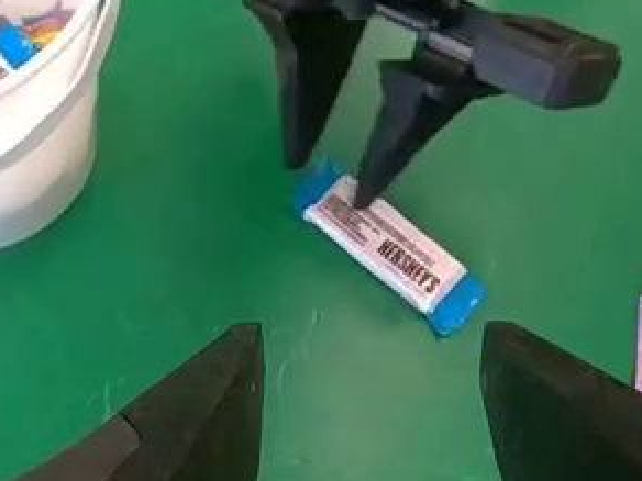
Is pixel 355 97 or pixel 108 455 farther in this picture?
pixel 355 97

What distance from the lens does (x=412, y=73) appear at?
253 mm

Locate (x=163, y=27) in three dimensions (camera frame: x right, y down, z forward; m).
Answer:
(-0.082, -0.111, 0.368)

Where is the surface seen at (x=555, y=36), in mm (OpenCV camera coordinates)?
(73, -64, 222)

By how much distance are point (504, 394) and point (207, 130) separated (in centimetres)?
27.1

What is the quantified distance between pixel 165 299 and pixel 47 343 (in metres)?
0.05

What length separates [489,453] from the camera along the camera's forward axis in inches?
11.55

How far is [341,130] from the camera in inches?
13.94

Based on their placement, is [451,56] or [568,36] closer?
[568,36]

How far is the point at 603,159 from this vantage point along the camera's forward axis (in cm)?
36.6

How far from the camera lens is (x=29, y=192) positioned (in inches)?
10.83

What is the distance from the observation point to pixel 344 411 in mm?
294

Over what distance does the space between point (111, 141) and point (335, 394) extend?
157 mm

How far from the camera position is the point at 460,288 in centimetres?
31.8

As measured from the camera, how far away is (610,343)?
0.32m

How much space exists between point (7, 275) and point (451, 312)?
0.19 m

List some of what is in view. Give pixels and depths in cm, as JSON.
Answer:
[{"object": "slim white-and-blue wrapped candy bar", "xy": [390, 251], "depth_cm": 31.9}]

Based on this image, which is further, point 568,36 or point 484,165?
point 484,165
